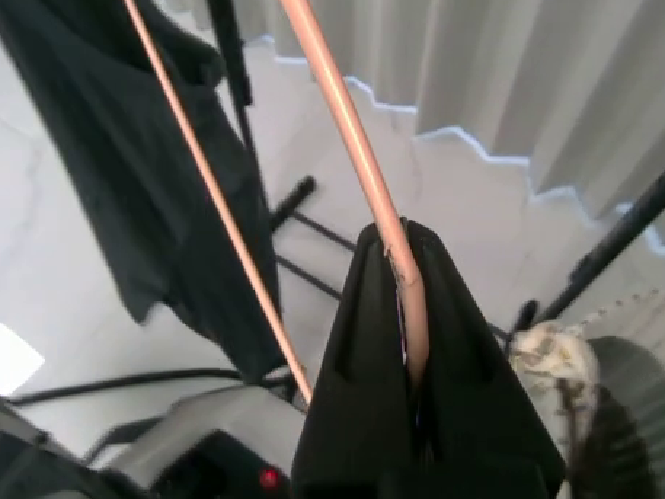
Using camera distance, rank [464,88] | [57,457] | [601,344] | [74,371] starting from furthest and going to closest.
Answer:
[464,88]
[74,371]
[601,344]
[57,457]

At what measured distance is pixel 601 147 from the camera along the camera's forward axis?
1.208 metres

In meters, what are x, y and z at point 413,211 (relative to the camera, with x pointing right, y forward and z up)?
(0.237, 1.368, 0.111)

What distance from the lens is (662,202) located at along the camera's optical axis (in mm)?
537

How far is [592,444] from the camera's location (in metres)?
0.985

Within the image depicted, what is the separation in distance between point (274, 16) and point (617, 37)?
1100mm

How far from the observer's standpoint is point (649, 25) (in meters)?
0.931

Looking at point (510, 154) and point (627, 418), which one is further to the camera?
point (510, 154)

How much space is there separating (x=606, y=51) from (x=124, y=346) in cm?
133.0

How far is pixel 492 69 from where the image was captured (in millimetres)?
1264

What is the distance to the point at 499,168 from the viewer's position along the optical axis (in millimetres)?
1445

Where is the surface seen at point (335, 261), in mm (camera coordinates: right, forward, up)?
(7, 1302, -32)

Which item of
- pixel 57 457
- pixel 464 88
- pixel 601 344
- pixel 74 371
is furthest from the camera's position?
pixel 464 88

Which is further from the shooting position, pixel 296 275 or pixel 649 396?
pixel 296 275

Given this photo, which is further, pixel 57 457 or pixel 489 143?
pixel 489 143

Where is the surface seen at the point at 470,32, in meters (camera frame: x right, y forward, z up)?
(0.366, 1.224, 0.575)

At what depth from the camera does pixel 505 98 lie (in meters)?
1.268

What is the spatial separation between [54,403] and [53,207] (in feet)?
1.913

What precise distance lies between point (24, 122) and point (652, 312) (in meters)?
1.831

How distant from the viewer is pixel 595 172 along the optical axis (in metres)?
1.269

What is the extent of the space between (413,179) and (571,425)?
94.3 centimetres

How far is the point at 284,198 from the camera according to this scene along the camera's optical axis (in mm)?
1365

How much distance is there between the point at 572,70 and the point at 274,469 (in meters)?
1.117
